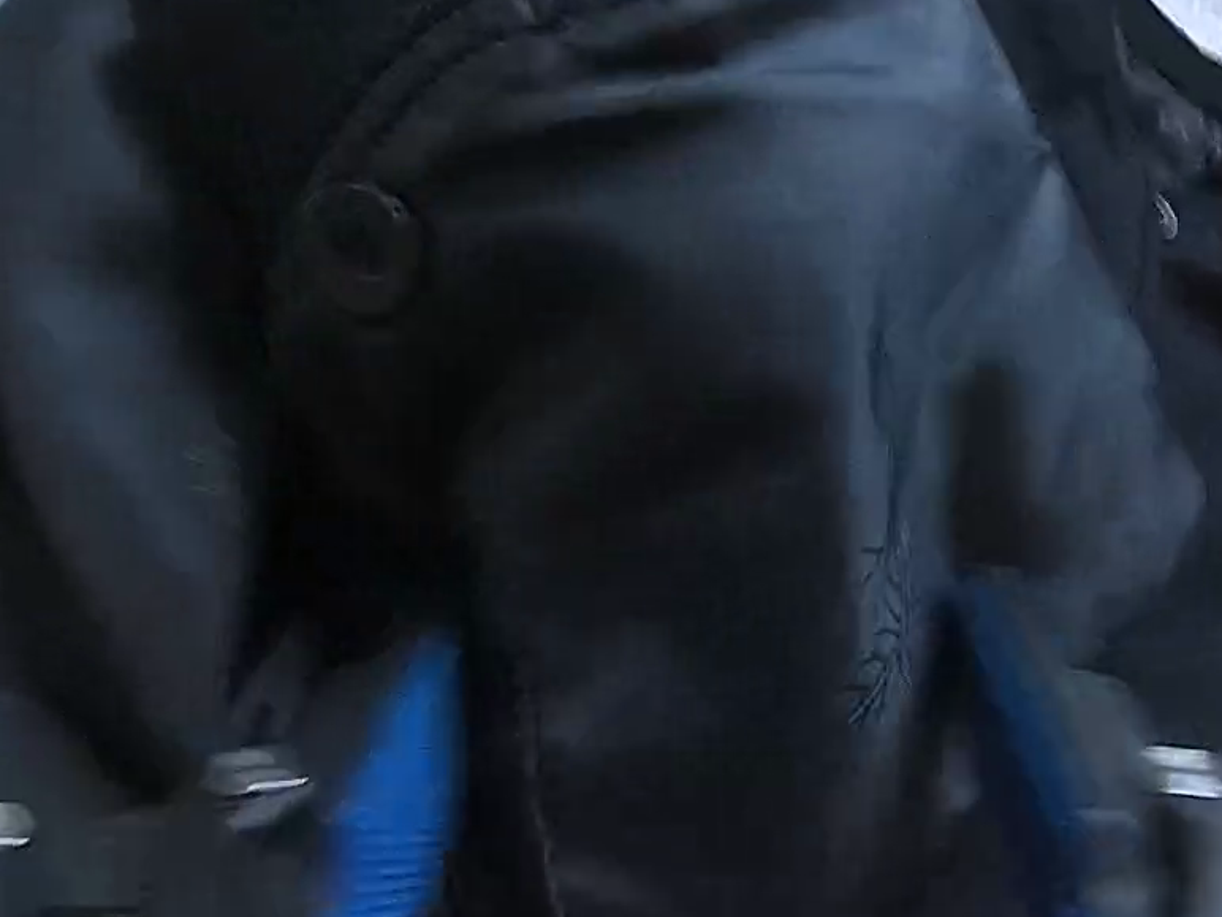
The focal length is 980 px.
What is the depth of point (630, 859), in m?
0.10
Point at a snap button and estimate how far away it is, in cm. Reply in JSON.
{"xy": [366, 244], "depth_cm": 9.5}
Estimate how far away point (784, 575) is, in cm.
9.4
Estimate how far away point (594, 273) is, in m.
0.09
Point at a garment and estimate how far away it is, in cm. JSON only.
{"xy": [629, 208], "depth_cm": 9.0}
